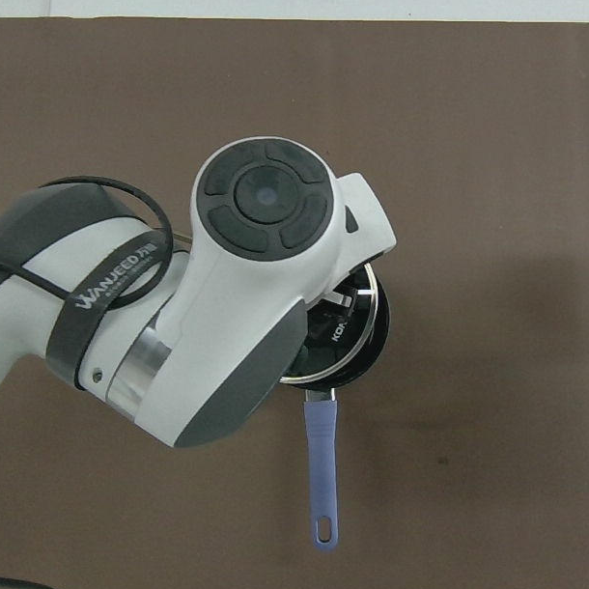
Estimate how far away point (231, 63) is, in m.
0.925
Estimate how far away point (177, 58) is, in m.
0.925
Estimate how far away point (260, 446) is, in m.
0.850
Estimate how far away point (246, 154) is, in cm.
33.9
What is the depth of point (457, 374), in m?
0.863
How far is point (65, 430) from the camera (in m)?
0.849
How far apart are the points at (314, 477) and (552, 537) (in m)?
0.335
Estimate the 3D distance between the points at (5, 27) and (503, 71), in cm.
70.2
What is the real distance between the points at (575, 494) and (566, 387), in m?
0.136
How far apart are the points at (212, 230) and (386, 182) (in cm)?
59.7
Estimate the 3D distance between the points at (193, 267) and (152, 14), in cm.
71.8
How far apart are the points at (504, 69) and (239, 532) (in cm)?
71.7
